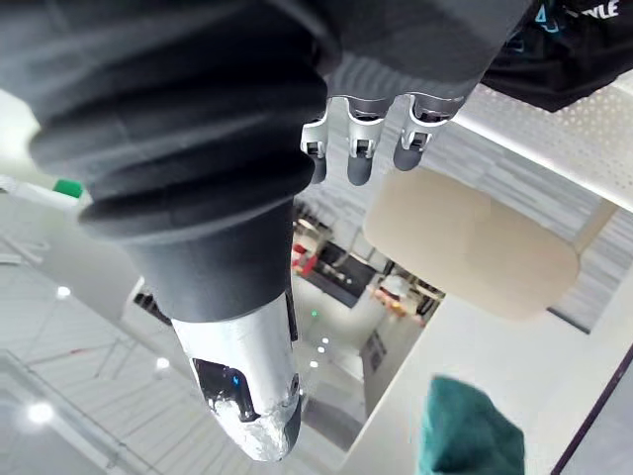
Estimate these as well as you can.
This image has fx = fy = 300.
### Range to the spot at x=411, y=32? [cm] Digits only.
7

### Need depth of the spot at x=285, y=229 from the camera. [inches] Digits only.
3

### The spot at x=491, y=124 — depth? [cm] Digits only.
42

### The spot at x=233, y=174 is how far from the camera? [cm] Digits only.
5

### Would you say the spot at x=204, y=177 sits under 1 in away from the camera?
no

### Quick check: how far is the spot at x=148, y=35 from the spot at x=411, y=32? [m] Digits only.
0.06

